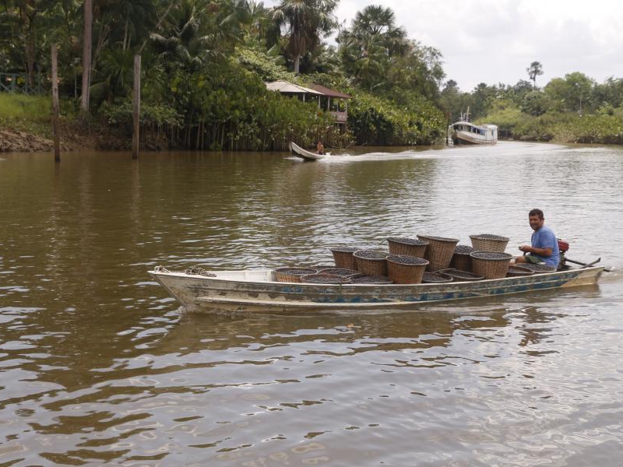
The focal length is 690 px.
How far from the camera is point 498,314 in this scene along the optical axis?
32.4ft

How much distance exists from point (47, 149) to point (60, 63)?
27.3ft

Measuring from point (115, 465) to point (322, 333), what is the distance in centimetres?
381

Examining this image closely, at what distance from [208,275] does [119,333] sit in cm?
139

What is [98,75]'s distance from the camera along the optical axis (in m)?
42.0

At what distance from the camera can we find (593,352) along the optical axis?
8.29m

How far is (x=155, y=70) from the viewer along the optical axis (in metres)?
42.5

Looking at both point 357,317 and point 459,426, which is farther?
point 357,317

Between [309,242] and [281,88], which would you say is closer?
[309,242]

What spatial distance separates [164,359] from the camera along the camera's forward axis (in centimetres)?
748

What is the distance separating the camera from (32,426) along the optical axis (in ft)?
18.8

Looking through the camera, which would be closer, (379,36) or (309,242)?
(309,242)

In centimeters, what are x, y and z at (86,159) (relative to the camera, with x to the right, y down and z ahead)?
(-1126, -368, 3385)

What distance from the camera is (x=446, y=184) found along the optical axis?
28360 mm

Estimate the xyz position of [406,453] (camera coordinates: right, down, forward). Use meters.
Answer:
(0.77, 1.79, 5.63)

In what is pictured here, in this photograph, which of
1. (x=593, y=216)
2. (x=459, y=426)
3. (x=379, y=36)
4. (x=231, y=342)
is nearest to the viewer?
(x=459, y=426)

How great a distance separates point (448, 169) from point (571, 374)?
30721 mm

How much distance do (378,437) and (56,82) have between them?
94.8 ft

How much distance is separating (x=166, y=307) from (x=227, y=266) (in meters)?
2.65

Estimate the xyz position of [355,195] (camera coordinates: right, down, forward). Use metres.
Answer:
(1.52, -1.31, 23.91)

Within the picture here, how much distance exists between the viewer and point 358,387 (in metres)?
6.92

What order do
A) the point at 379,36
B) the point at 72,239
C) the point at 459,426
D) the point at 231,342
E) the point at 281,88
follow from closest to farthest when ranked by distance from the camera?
the point at 459,426 → the point at 231,342 → the point at 72,239 → the point at 281,88 → the point at 379,36

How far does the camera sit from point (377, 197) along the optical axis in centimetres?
2358
